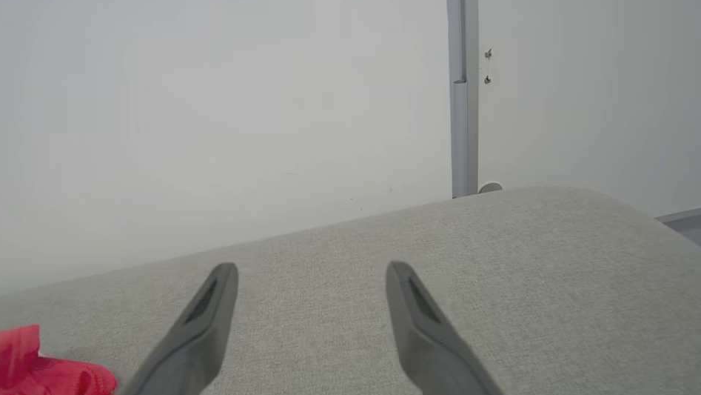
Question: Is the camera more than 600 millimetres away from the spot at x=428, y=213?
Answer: no

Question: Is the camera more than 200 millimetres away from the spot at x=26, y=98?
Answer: yes

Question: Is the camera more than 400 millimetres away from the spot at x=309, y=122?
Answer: yes

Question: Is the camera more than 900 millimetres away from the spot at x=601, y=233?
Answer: no

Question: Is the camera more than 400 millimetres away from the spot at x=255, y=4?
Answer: yes

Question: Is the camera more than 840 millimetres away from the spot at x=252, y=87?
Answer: no

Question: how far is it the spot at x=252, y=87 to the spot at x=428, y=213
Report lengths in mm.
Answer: It's about 307 millimetres.

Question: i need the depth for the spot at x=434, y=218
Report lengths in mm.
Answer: Maybe 425 millimetres.

